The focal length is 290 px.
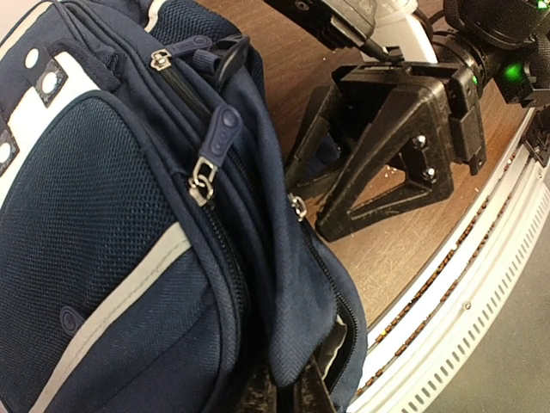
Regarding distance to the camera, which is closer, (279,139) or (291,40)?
(279,139)

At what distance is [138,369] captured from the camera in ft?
0.314

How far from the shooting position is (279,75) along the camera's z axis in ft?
1.126

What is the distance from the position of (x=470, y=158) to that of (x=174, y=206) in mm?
145

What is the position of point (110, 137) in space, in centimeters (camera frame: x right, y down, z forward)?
(-7.9, -3.6, 11.4)

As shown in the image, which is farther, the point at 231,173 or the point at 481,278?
the point at 481,278

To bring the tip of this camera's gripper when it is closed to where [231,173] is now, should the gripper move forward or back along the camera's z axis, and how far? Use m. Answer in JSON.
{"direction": "forward", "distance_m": 0.018}

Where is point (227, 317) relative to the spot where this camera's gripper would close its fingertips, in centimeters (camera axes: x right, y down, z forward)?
(-2.0, -1.7, 0.3)

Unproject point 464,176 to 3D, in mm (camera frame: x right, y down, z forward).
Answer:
(247, -52, 336)

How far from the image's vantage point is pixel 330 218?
137 millimetres

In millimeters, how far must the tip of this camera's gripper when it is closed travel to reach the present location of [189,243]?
56

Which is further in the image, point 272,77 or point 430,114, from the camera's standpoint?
point 272,77

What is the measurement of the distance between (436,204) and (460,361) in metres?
0.198

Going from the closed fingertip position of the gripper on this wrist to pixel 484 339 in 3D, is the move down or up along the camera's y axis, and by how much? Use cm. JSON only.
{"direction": "down", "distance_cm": 10.4}

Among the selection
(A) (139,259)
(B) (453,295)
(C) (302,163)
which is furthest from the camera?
(B) (453,295)

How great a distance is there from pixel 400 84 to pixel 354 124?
2.06 inches

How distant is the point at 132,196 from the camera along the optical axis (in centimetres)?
11.0

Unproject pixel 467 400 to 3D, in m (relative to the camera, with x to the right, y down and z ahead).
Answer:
(0.233, 0.233, 0.261)

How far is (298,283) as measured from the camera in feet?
0.288

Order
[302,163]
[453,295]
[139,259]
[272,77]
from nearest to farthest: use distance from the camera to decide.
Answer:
[139,259] → [302,163] → [453,295] → [272,77]

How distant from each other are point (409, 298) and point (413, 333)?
0.041 metres

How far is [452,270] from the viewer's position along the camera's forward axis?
303 millimetres

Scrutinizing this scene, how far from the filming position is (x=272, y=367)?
0.236 feet

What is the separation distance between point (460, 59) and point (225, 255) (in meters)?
0.174

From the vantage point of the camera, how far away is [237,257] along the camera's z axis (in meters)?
0.105

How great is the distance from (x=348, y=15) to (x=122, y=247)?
137 mm

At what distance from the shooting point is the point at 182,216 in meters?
0.105
